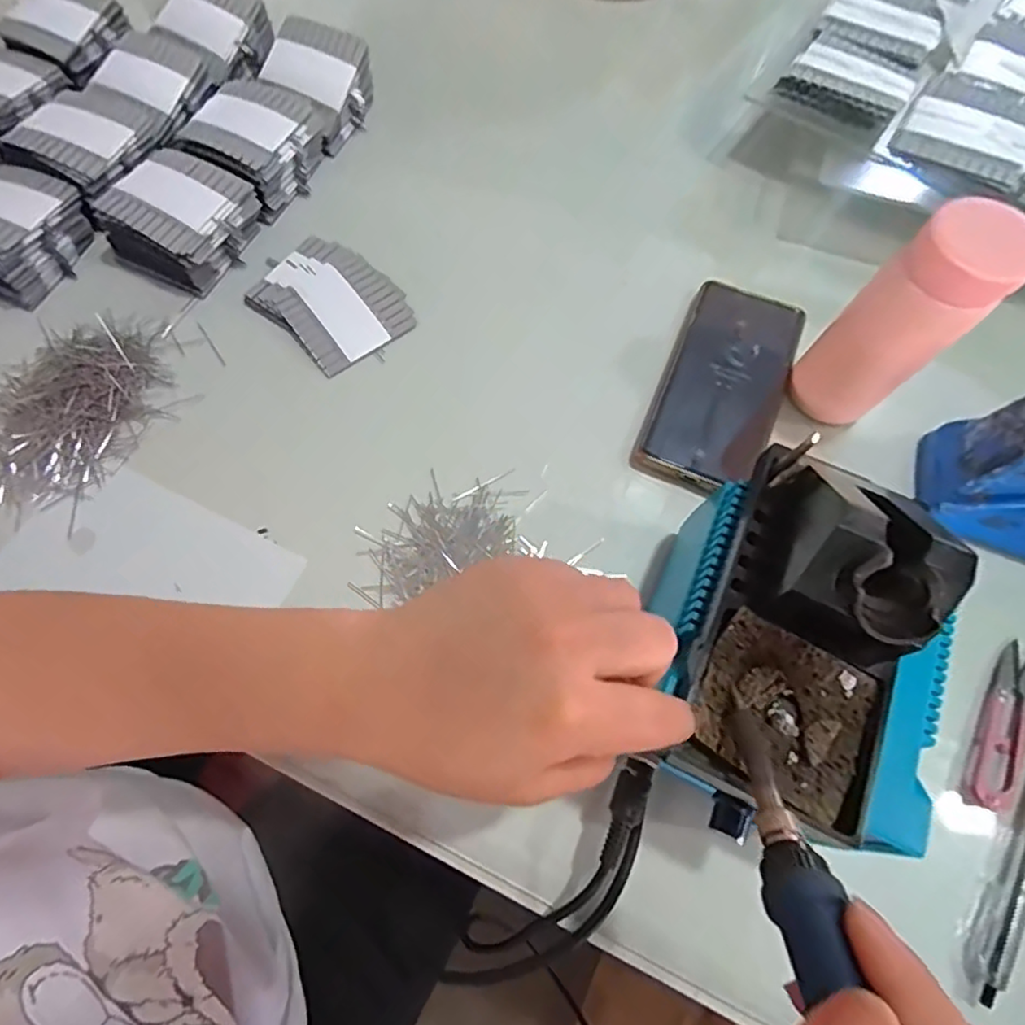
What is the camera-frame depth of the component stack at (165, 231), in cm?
46.3
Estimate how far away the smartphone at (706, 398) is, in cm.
41.4
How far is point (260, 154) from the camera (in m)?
0.477
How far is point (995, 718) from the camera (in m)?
0.335
